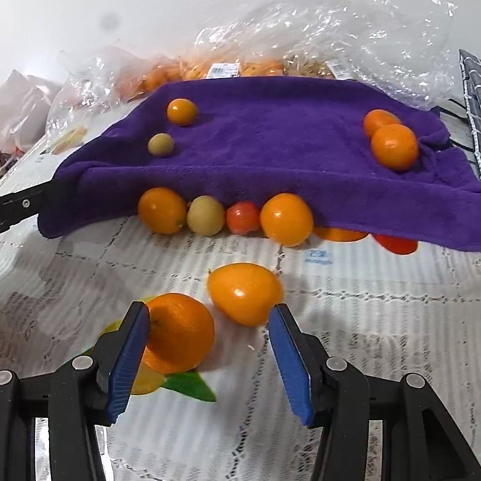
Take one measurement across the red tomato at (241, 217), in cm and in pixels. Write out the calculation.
Actual span ≈ 2.1 cm
Edges: (241, 202), (243, 235)
Span in pixels = √((243 - 241)² + (235 - 202)²) = 33 px
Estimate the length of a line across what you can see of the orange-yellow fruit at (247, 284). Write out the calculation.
Actual span ≈ 3.0 cm
Edges: (225, 314), (261, 266)
Span in pixels = √((261 - 225)² + (314 - 266)²) = 60 px
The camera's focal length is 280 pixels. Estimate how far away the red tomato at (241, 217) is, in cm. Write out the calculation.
Depth = focal length × actual span / span in pixels = 280 × 2.1 / 33 = 17.8 cm
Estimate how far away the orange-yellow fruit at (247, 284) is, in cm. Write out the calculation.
Depth = focal length × actual span / span in pixels = 280 × 3.0 / 60 = 14.0 cm
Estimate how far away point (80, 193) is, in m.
0.206
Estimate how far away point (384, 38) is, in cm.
24.1
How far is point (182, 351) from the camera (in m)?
0.121
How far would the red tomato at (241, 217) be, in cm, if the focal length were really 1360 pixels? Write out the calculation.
Depth = focal length × actual span / span in pixels = 1360 × 2.1 / 33 = 86.5 cm
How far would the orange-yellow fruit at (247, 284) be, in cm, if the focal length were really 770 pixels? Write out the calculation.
Depth = focal length × actual span / span in pixels = 770 × 3.0 / 60 = 38.5 cm
